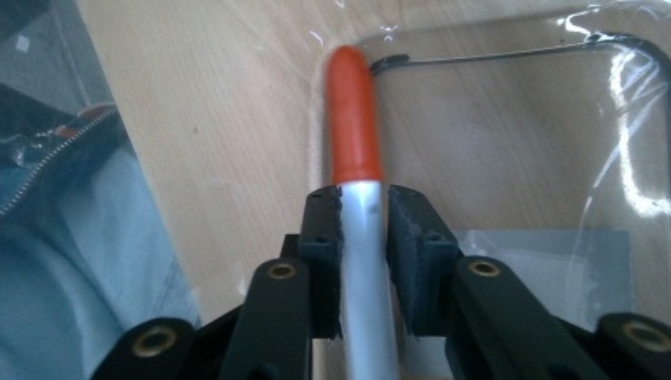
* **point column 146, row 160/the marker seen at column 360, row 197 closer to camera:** The marker seen at column 360, row 197
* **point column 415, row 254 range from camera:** 7 cm
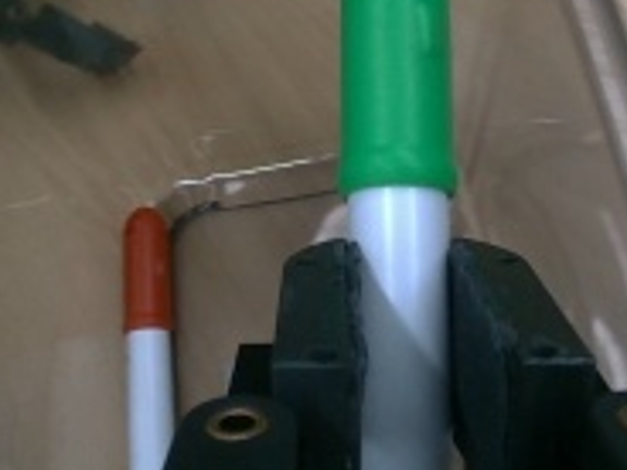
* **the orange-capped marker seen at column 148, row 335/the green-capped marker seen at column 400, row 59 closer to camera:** The green-capped marker
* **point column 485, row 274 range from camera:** 9 cm
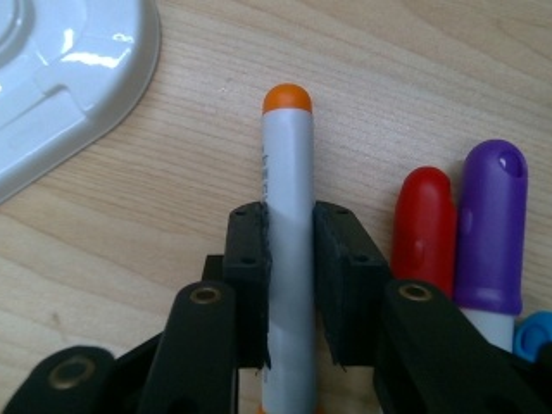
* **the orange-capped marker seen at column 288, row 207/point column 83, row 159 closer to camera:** The orange-capped marker seen at column 288, row 207
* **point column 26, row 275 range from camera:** 12 cm
